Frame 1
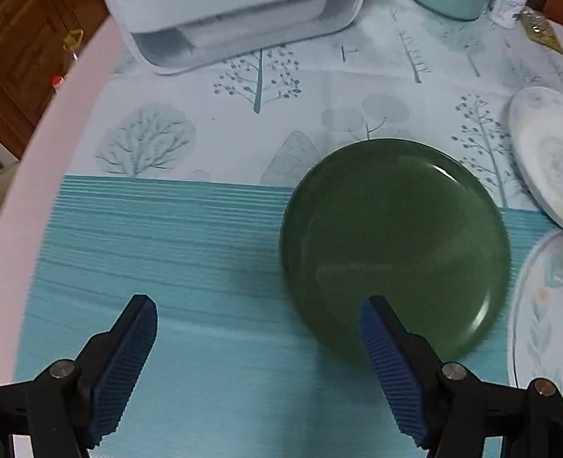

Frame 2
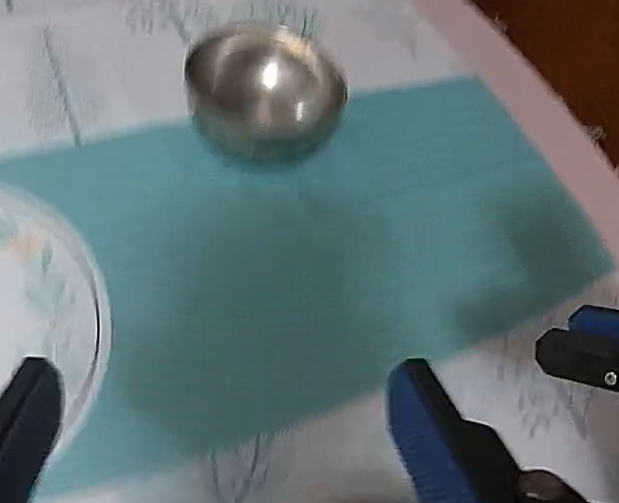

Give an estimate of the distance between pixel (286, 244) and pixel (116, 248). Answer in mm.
108 mm

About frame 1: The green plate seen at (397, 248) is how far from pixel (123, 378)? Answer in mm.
202 mm

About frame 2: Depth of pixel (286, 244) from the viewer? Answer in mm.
374 mm

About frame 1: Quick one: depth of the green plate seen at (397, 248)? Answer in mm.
236 mm

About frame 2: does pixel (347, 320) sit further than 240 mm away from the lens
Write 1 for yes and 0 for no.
1

